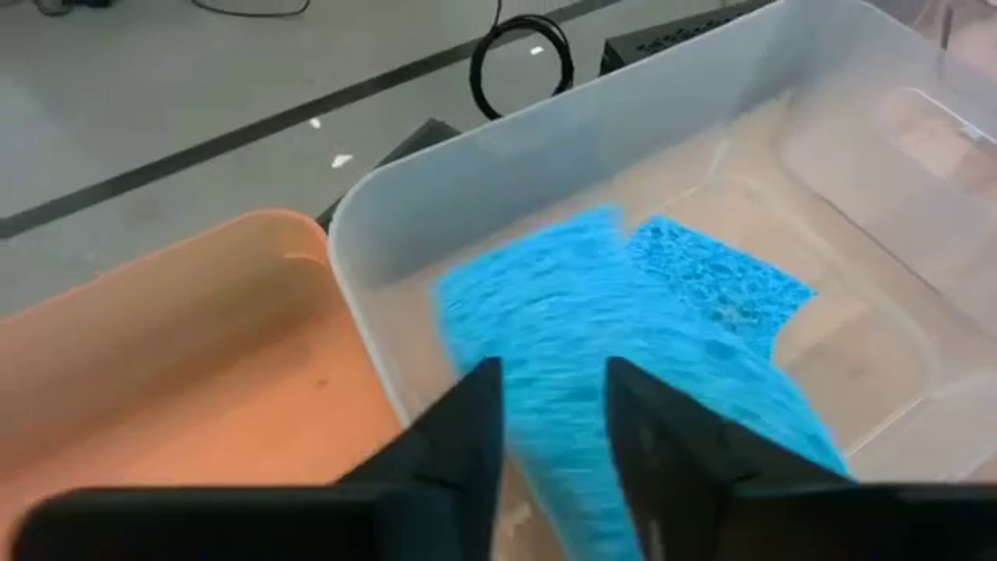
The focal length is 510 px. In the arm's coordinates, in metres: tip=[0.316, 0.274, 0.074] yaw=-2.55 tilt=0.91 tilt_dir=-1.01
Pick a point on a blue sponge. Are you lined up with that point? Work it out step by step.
Blue sponge: at (544, 337)
Going straight down, the gripper lands at: (539, 407)
Error right in the picture ~ 0.001 m
Error up in the picture ~ 0.020 m
Picture right, in the arm's axes = (cos(yaw), sin(yaw)) = (cos(-2.55), sin(-2.55)) = (-0.830, -0.558)
Picture up, in the arm's axes = (-sin(yaw), cos(yaw)) = (0.558, -0.830)
Move = error right * picture right + error up * picture up = 0.001 * (-0.830, -0.558) + 0.020 * (0.558, -0.830) = (0.010, -0.017) m
New position = tip + move = (0.316, 0.274) + (0.010, -0.017) = (0.326, 0.257) m
Distance to move = sqrt(0.010**2 + (-0.017)**2) = 0.01972 m
Lined up (within 0.02 m)? 0.01972 < 0.02, so yes
